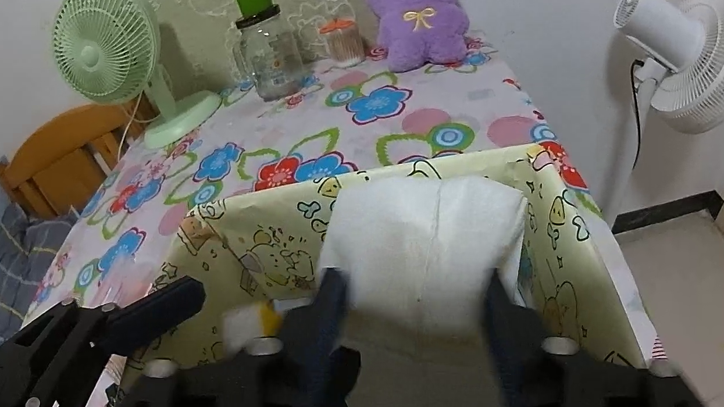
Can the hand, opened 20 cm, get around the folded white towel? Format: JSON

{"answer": true}

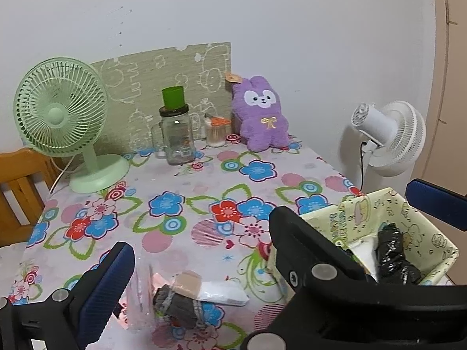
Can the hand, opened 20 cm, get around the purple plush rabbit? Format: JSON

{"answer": true}

